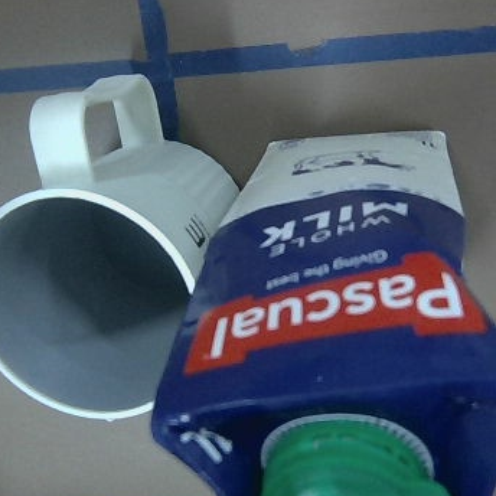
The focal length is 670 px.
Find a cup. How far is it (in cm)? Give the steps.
Position in the image: (82, 268)
Edges: (33, 397), (153, 94)
Span in pixels = sqrt((153 - 33)**2 + (397 - 94)**2) = 326 px
True span ~ 12.7 cm
Distance = focal length * true span / span in pixels = 670 * 12.7 / 326 = 26.1 cm
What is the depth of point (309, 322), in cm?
13.1
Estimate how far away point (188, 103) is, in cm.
28.7
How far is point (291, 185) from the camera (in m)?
0.20
